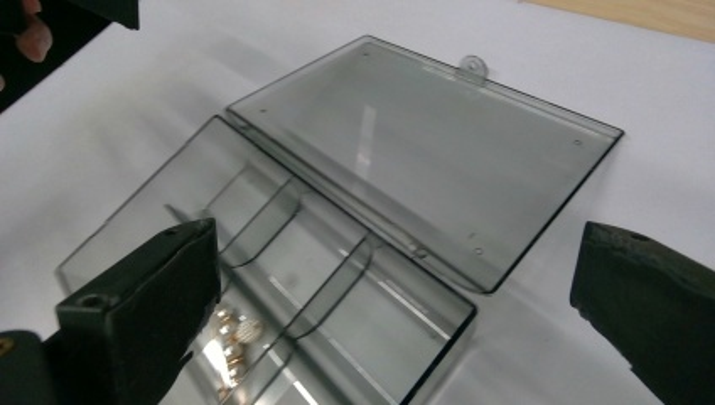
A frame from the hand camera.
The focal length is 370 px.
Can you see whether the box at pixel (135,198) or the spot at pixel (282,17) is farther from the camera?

The spot at pixel (282,17) is further away.

